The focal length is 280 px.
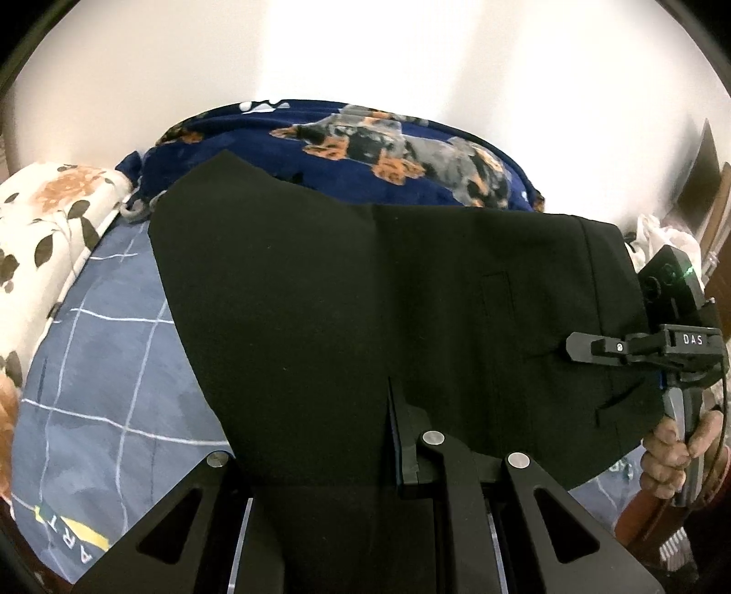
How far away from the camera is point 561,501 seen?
1.78 inches

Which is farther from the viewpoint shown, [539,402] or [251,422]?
[539,402]

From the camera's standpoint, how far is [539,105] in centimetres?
44.3

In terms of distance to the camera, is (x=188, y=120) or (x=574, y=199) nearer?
(x=188, y=120)

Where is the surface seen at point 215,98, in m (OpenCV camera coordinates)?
(-0.276, -0.387, 0.351)

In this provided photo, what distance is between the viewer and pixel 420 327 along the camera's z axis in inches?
5.36

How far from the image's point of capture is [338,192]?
0.365 metres

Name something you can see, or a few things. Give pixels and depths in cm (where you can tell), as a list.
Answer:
- black pants [366,297]
- plain white wall [366,55]
- navy blanket [410,146]: 39.9 cm
- grey-blue sheet [114,365]

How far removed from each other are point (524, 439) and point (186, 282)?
172 mm

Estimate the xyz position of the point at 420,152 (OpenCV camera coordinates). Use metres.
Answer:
(0.087, -0.252, 0.398)

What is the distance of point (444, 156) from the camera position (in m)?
0.406

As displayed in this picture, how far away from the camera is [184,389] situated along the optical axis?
8.27 inches

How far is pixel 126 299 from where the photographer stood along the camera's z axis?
0.816 feet

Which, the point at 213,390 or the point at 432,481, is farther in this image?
the point at 213,390

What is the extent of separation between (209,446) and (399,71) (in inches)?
24.48

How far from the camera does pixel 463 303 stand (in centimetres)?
14.4

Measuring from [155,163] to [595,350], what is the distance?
2.026ft

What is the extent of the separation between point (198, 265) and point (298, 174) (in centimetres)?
30.1
